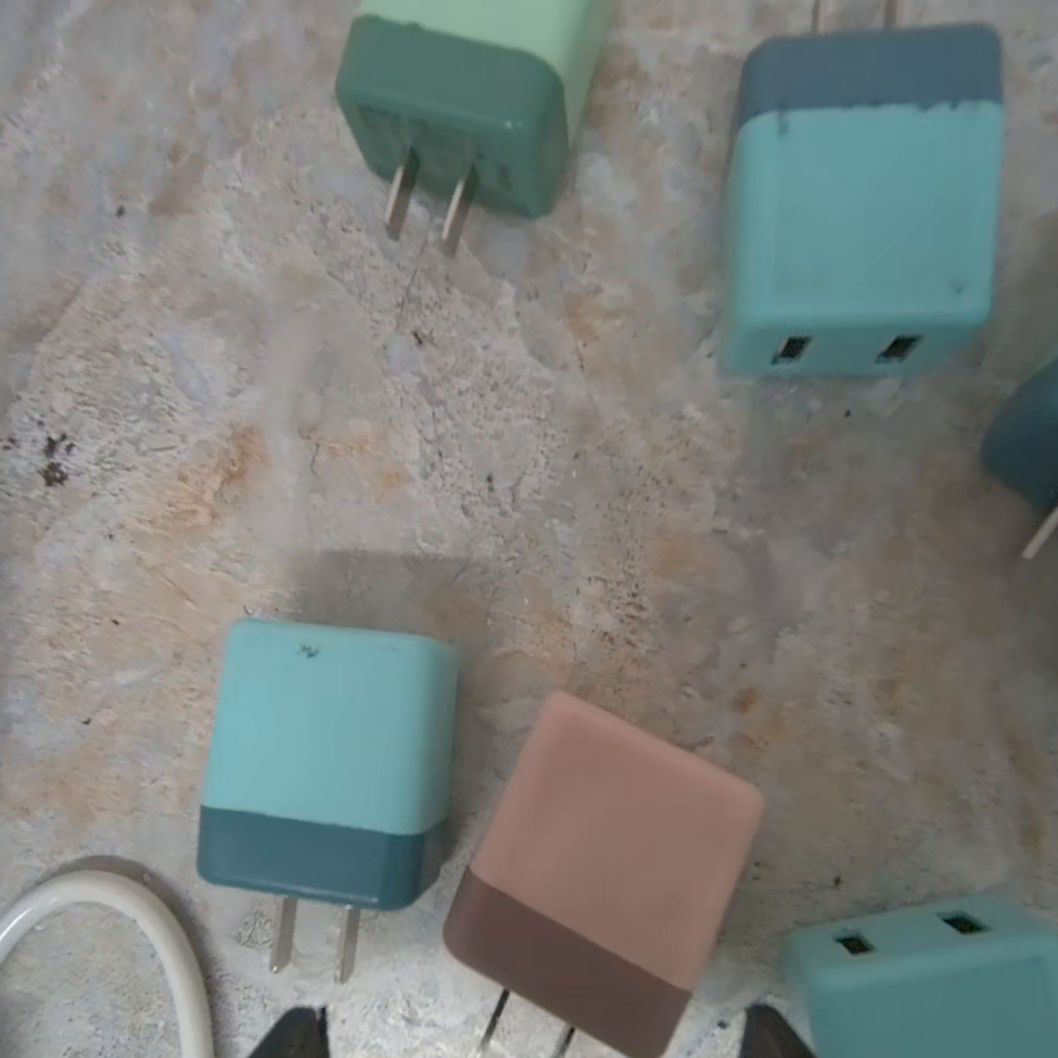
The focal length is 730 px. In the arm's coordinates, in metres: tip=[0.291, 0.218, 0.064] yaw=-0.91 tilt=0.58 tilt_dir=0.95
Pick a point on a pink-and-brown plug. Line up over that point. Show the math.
Pink-and-brown plug: pixel (610, 845)
Where the gripper would land: (535, 979)
Offset right in the picture: about 0.012 m
Offset up in the picture: about 0.020 m
Picture right, in the arm's axes = (cos(yaw), sin(yaw)) = (cos(-0.91), sin(-0.91)) = (0.614, -0.790)
Picture up, in the arm's axes = (-sin(yaw), cos(yaw)) = (0.790, 0.614)
Move = offset right * picture right + offset up * picture up = 0.012 * (0.614, -0.790) + 0.020 * (0.790, 0.614) = (0.023, 0.003) m
Target = tip + move = (0.291, 0.218) + (0.023, 0.003) = (0.314, 0.221) m
Length of the move = sqrt(0.023^2 + 0.003^2) = 0.023 m
Lined up before the move (within 0.02 m)? 0.023 >= 0.02, so no
